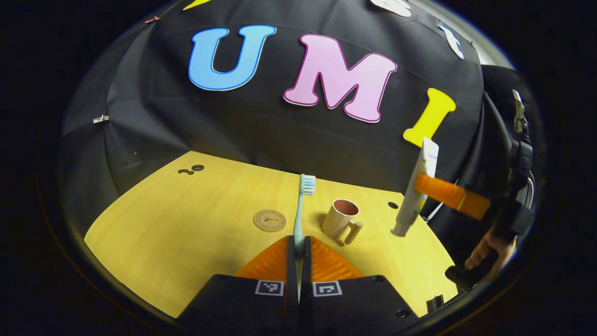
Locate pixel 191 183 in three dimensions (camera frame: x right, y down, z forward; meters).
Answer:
(-0.372, 0.062, 0.479)

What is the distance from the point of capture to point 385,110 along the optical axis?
516 millimetres

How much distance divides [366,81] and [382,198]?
575 mm

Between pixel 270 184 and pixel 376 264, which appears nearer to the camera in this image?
pixel 376 264

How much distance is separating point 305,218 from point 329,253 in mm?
391

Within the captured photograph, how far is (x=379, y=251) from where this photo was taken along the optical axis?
37.5 cm

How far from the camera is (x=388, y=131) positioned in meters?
0.566

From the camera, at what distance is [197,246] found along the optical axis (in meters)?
0.277

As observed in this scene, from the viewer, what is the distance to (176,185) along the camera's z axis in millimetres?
440

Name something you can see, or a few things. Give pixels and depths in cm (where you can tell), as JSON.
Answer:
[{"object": "cup", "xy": [337, 217], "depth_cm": 38.3}, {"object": "coaster", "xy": [269, 221], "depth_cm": 43.5}, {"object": "toothbrush", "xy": [299, 211]}, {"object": "worktop", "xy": [189, 235], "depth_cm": 29.6}]

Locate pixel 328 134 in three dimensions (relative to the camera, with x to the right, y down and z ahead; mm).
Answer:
(113, -143, 591)

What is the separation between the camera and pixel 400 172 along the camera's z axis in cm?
67.5

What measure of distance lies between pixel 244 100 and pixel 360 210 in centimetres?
62.9

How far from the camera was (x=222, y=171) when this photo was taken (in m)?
0.613

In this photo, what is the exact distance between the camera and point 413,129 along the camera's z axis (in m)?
0.543

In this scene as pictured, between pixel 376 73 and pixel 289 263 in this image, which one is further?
pixel 376 73

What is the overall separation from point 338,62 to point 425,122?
44.9cm

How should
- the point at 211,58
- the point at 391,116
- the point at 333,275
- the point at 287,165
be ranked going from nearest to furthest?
the point at 333,275 < the point at 211,58 < the point at 391,116 < the point at 287,165
